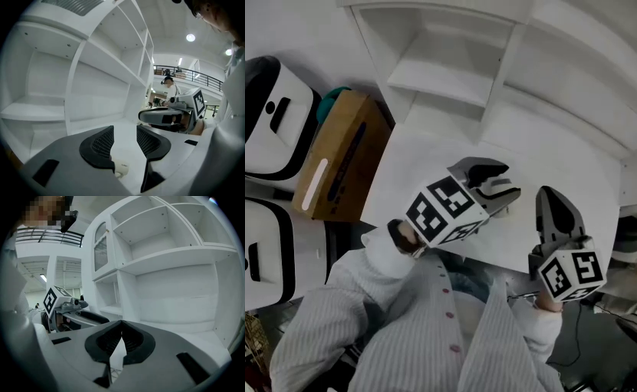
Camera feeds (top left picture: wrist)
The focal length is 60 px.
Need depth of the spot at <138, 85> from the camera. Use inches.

28.9 in

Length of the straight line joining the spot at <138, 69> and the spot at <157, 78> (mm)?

4067 mm

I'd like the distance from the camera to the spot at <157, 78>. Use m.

3.609 m

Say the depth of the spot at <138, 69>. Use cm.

44.1 cm

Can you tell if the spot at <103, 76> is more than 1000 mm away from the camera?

no

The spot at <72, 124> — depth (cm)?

33.0 cm

